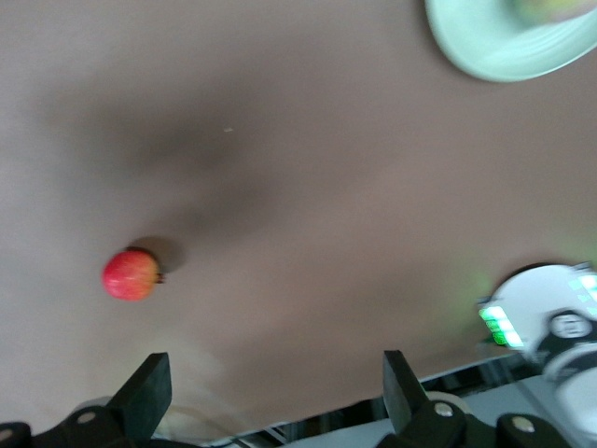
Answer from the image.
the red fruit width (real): 3.0 in
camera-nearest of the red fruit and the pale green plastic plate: the pale green plastic plate
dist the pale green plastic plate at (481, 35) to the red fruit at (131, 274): 20.9 in
